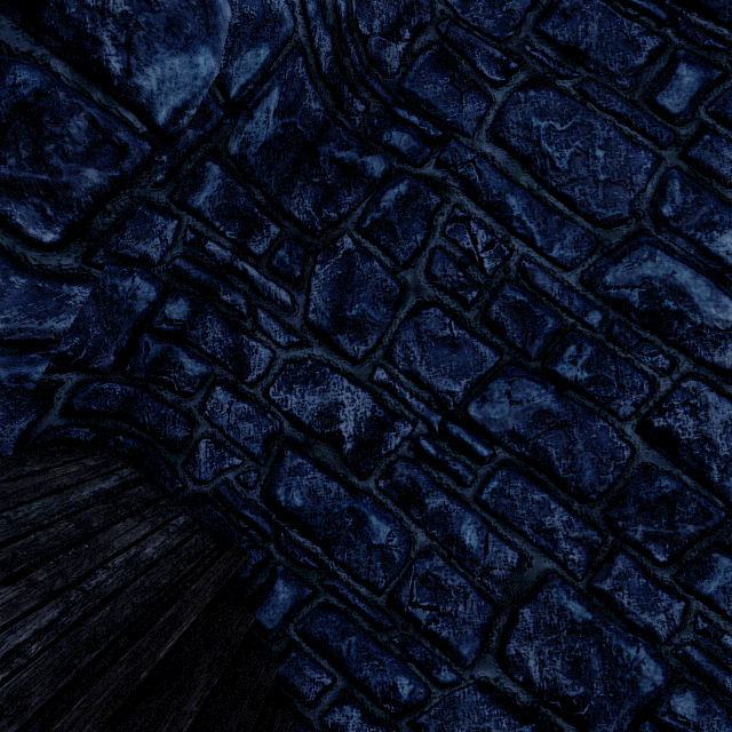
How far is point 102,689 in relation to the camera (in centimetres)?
159

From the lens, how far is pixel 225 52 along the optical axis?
188 cm

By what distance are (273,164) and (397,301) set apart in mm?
1343

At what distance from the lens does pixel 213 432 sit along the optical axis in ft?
9.88

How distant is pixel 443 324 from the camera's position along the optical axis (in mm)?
2787

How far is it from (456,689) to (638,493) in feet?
6.54

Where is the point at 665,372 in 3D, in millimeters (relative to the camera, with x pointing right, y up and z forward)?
(2123, -45, 2598)

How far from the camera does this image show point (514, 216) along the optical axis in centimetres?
272

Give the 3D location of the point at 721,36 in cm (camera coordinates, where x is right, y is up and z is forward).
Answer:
(248, 230, 256)

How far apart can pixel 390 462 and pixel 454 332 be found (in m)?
1.12

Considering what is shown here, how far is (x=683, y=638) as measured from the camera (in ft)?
8.47

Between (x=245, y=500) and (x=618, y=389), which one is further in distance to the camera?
(x=245, y=500)

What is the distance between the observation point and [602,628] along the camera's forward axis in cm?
265

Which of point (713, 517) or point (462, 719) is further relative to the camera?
point (462, 719)

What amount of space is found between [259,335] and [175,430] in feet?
3.51

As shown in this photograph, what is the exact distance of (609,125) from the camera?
2645mm

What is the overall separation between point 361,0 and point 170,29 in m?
1.70

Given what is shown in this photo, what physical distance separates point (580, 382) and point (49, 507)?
3550mm

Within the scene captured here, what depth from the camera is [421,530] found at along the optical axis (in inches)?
110

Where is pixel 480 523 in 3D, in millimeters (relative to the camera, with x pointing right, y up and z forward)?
(864, -1182, 2752)
